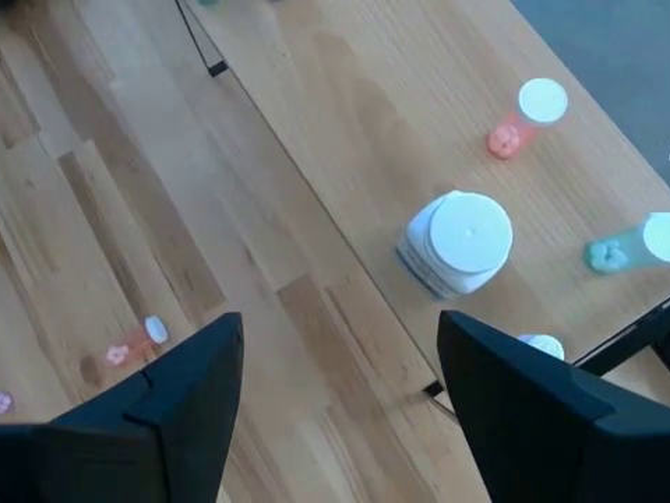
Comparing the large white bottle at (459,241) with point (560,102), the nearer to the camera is the large white bottle at (459,241).
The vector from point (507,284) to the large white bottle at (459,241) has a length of 10.2 cm.
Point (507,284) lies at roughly 29.9 cm from the camera.
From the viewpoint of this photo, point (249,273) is 45.0 cm away.
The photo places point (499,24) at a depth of 33.3 cm.
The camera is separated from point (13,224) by 45.4 cm.
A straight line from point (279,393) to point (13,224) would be 33.2 cm long.
